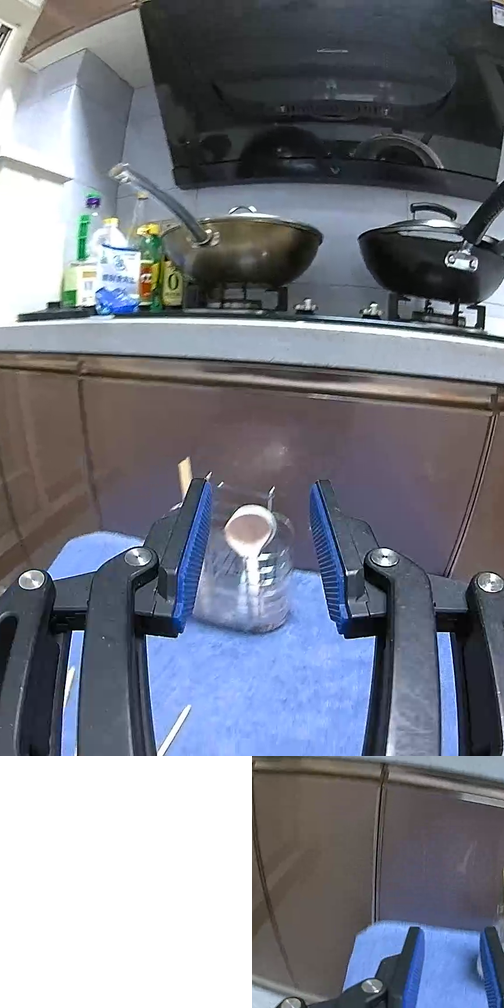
Can you tell how far the cabinet doors located at (315, 865) is from the camera in m?
approx. 0.504 m
Say the depth of the blue mat located at (447, 963). Give it in m.
approx. 0.441 m
Estimate how far from the lens the surface at (432, 863) is. Give it in m.
approx. 0.443 m
does the surface at (350, 769) exceed 0.3 m in distance from the camera
(yes/no)
yes
Looking from the camera, how much further away is the surface at (263, 896) than the surface at (433, 888) in m?
approx. 0.118 m
Tell me the distance from the viewpoint to the surface at (503, 813). Give it in m.
approx. 0.365 m
More than 0.2 m between the camera and the surface at (314, 865)? (yes/no)
yes
Depth estimate for the surface at (474, 885), please. Give it in m.
approx. 0.447 m
